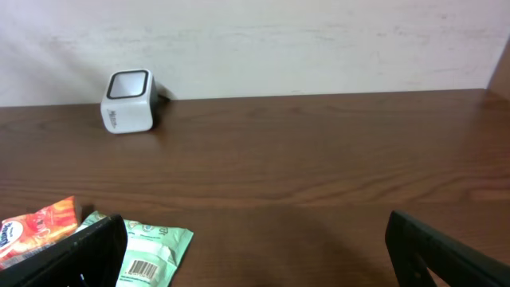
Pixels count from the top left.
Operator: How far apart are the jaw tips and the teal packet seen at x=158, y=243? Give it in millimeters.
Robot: 195
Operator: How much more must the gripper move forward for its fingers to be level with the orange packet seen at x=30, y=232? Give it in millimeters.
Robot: 130
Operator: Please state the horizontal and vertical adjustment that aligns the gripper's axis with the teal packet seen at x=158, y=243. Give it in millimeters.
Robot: 94 left, 125 down
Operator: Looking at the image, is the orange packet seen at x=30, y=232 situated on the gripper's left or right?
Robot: left
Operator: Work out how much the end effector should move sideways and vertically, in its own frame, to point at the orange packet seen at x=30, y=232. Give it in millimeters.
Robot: 232 left, 125 down
